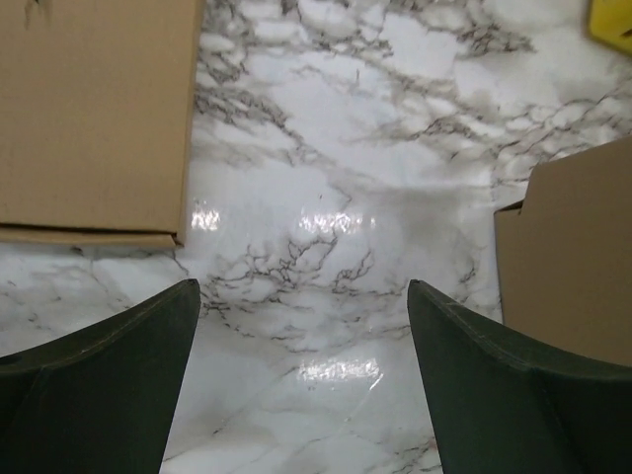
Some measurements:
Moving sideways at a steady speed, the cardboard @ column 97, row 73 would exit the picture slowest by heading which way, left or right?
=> Right
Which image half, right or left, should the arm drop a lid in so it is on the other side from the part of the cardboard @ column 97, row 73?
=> Right
